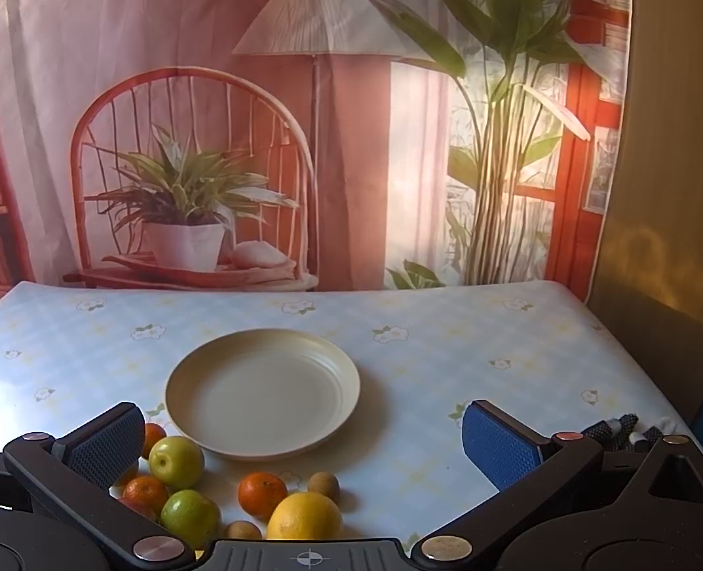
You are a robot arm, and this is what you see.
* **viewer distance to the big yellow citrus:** 0.321 m
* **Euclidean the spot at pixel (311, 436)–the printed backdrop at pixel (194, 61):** 0.547 m
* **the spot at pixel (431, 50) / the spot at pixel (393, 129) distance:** 0.136 m
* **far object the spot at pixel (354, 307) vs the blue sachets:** blue sachets not visible
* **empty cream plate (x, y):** (263, 391)
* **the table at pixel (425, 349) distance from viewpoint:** 0.601 m
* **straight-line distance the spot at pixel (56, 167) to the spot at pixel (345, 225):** 0.513 m
